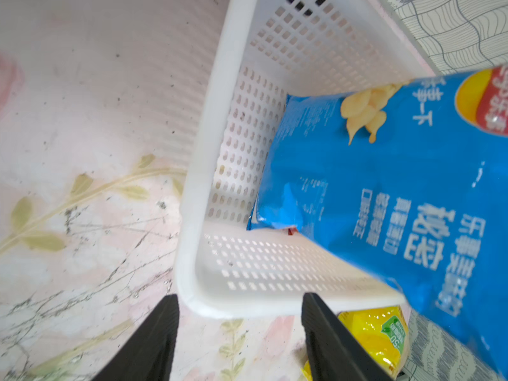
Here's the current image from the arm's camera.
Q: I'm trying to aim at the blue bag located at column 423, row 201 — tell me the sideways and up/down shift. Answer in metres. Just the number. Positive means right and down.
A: (0.108, -0.023)
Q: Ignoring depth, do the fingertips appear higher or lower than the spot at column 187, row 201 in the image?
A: lower
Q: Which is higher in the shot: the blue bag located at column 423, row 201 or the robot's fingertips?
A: the blue bag located at column 423, row 201
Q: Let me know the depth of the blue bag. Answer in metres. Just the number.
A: 0.127
